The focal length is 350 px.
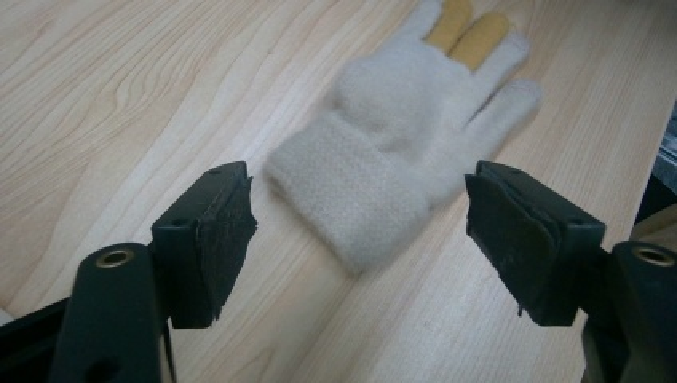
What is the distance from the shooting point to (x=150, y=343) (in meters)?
0.050

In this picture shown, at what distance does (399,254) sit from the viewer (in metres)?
0.177

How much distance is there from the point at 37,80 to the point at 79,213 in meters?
0.091

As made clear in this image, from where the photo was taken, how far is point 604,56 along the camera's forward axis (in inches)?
9.56

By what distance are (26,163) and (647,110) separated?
371 mm

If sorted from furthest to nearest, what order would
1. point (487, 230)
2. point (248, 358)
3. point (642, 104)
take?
1. point (642, 104)
2. point (248, 358)
3. point (487, 230)

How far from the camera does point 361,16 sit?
9.40 inches

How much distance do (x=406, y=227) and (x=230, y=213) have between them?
104mm

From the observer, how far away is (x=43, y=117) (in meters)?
0.189

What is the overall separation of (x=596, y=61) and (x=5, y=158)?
1.199 ft

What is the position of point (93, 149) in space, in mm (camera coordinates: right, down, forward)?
(-131, -23, 184)

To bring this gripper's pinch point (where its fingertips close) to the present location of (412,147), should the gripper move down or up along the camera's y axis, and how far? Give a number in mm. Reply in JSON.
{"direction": "up", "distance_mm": 19}

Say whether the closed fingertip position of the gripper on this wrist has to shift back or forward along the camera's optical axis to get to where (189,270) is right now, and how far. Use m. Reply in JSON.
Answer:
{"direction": "back", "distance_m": 0.036}

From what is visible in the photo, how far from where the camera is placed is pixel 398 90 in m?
0.179

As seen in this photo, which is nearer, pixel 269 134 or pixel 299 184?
pixel 299 184

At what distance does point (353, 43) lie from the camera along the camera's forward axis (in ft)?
0.750

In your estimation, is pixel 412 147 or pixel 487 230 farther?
pixel 412 147

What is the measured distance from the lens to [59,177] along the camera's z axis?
0.176 m

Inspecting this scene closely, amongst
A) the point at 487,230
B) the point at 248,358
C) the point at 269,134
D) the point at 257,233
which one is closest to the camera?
the point at 487,230

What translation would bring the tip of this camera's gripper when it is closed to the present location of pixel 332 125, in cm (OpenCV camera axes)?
(-0.8, -2.9, 6.8)

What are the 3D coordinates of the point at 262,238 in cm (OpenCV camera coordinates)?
(-3.8, 2.3, 17.4)

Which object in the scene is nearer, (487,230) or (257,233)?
(487,230)

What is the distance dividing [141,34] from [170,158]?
94 millimetres

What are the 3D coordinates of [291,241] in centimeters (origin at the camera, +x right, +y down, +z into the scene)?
(-2.4, 2.5, 17.4)

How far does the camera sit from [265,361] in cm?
15.3

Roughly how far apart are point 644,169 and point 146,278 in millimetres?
267

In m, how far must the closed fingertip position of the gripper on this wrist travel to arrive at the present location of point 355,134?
0.072
